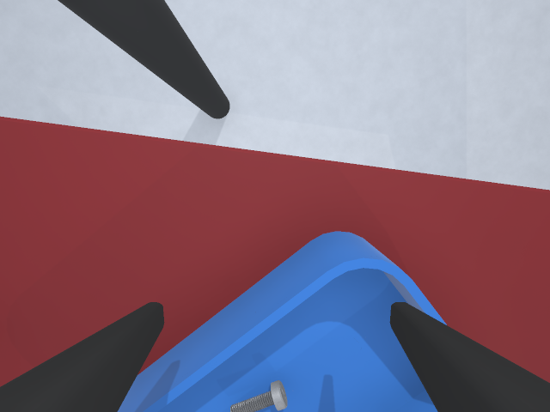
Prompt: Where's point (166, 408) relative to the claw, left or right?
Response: Left.

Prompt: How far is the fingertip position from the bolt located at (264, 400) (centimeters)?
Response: 10.8 centimeters.

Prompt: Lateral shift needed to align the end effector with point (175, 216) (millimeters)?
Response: Left: 59 millimeters.

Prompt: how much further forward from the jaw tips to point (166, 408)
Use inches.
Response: 2.6 inches.

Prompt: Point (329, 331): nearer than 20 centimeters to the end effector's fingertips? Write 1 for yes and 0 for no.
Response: 1

